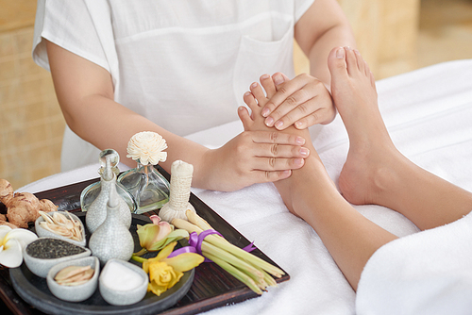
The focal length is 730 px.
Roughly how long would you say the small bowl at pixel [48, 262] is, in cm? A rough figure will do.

9

